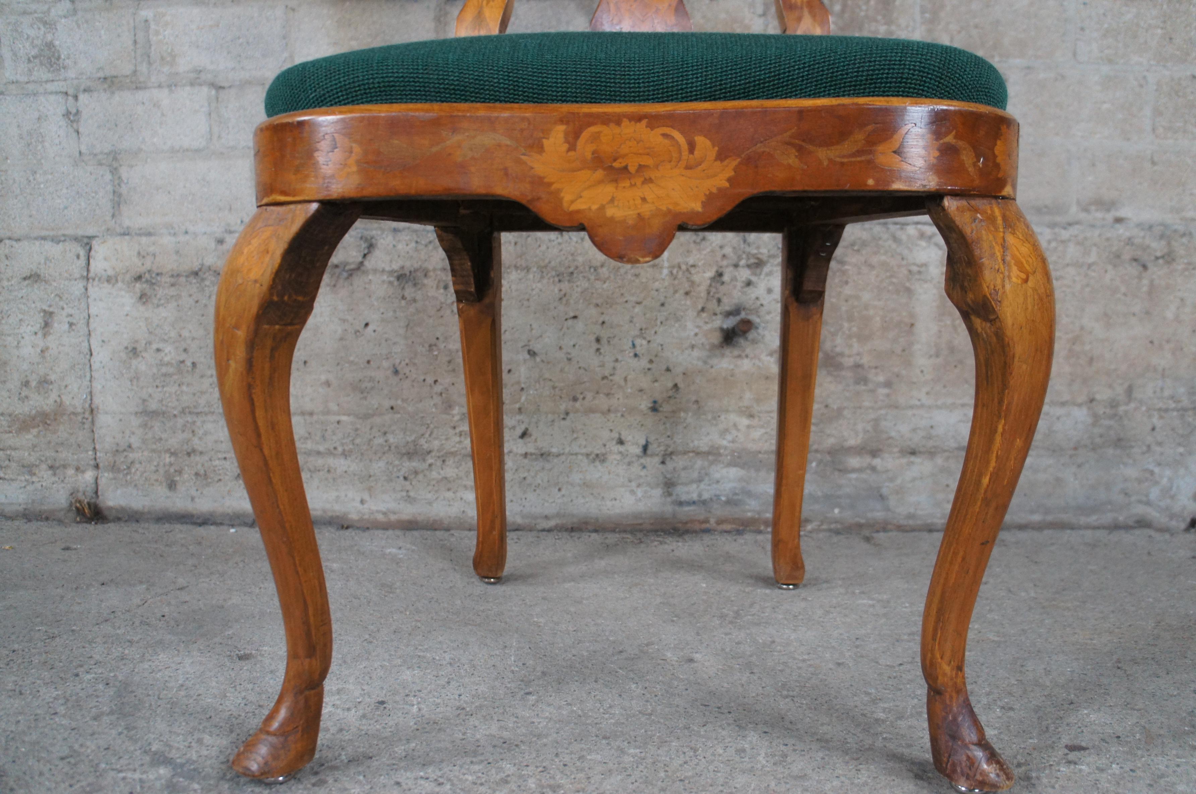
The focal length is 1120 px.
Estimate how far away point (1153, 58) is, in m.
1.361
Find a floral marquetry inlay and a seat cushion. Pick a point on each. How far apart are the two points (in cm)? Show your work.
Floral marquetry inlay: at (631, 170), depth: about 68.3 cm
Seat cushion: at (636, 68), depth: about 68.4 cm
Difference in the image plane: about 6.3 cm
Depth difference = 68.4 - 68.3 = 0.1 cm
Straight-line distance = sqrt(difference in the image plane^2 + depth difference^2) = sqrt(6.3^2 + 0.1^2) = 6.3 cm
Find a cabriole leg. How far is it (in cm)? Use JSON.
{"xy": [273, 457], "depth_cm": 72.0}
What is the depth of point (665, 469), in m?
1.405
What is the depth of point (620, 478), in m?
1.408
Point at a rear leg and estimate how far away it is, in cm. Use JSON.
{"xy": [798, 388], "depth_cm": 111.3}
